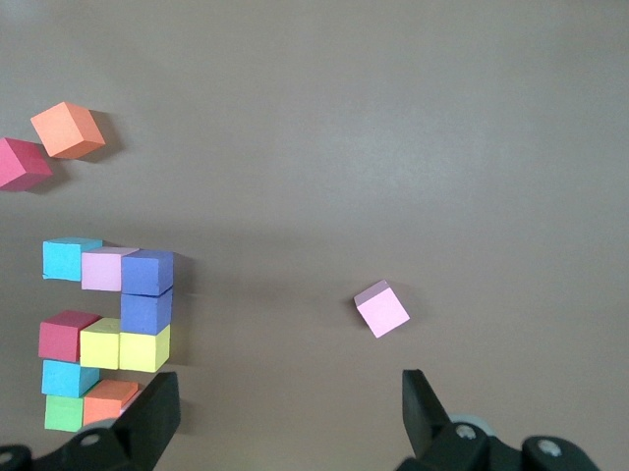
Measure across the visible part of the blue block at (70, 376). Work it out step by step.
Actual size ≈ 5.6 cm
Edges: (68, 397), (72, 364)
Size in the image = √((72 - 68)² + (397 - 364)²) = 33 px
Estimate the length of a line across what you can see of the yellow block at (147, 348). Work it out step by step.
Actual size ≈ 7.6 cm
Edges: (120, 348), (169, 348)
Size in the image = 169 - 120 = 49 px
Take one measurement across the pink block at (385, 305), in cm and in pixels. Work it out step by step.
Actual size ≈ 5.8 cm
Edges: (365, 319), (397, 298)
Size in the image = √((397 - 365)² + (319 - 298)²) = 38 px
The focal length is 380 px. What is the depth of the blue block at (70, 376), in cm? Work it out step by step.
Depth = focal length × actual size / size in the image = 380 × 5.6 / 33 = 64.5 cm
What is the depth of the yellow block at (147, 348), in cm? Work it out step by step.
Depth = focal length × actual size / size in the image = 380 × 7.6 / 49 = 58.9 cm
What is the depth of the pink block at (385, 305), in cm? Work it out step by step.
Depth = focal length × actual size / size in the image = 380 × 5.8 / 38 = 58.0 cm
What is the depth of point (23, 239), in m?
0.643
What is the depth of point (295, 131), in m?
0.611
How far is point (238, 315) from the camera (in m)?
0.650
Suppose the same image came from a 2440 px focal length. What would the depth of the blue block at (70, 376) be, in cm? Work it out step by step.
Depth = focal length × actual size / size in the image = 2440 × 5.6 / 33 = 414.1 cm
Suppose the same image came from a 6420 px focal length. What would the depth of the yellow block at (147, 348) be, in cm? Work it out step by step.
Depth = focal length × actual size / size in the image = 6420 × 7.6 / 49 = 995.8 cm
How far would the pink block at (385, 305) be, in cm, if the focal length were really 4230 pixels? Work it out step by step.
Depth = focal length × actual size / size in the image = 4230 × 5.8 / 38 = 645.6 cm
